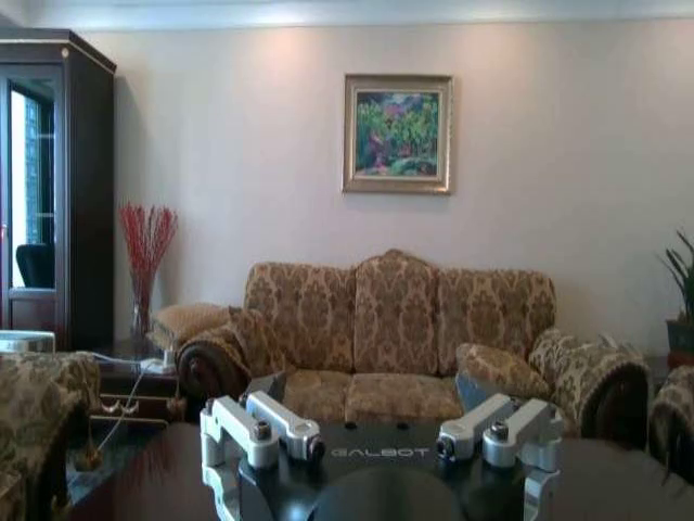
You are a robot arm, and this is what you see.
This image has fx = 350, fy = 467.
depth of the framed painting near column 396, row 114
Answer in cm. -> From the lens, the framed painting near column 396, row 114 is about 259.2 cm away.
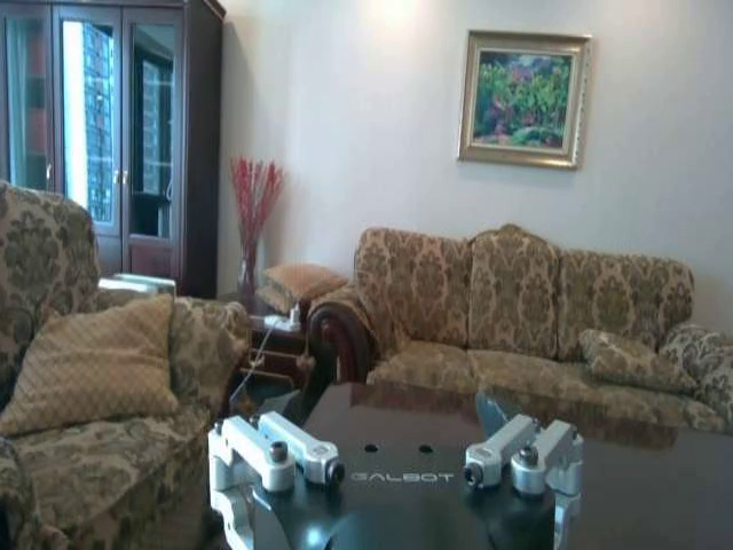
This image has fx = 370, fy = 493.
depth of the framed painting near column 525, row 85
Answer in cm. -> From the lens, the framed painting near column 525, row 85 is about 250.4 cm away.
